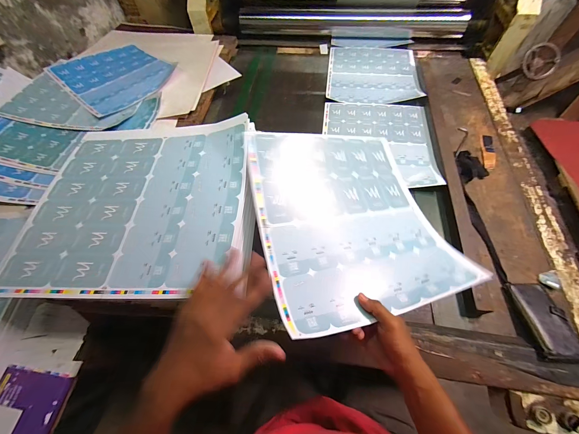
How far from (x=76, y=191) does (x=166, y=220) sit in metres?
0.220

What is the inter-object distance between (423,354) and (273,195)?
45.6 centimetres

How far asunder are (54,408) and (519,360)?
88.5 centimetres

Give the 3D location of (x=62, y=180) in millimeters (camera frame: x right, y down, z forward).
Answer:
(-458, -74, 507)

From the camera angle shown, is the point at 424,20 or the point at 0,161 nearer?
the point at 0,161

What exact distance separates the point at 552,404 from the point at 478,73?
1124mm

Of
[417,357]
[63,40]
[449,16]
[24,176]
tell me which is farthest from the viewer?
[449,16]

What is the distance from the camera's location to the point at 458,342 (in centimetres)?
52.3

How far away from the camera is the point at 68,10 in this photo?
95.5cm

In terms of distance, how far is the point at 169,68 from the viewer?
3.155 ft

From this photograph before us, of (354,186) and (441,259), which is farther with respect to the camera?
(354,186)

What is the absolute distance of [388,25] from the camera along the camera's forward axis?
118.3cm

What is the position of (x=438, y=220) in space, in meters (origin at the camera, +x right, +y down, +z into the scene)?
(0.413, 0.010, 0.696)

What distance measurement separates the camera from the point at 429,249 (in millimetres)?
491

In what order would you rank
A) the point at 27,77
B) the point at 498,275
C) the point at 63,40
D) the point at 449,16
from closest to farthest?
1. the point at 498,275
2. the point at 27,77
3. the point at 63,40
4. the point at 449,16

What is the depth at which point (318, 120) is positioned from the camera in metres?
0.917

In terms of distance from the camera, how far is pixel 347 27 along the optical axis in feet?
3.895

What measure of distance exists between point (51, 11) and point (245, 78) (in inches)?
27.53

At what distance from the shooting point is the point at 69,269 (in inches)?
16.27

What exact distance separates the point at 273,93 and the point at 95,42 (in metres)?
0.812

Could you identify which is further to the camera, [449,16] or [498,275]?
[449,16]

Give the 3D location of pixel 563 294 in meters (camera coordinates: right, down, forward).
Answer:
(0.638, 0.181, 0.585)

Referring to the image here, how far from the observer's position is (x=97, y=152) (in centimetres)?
54.7
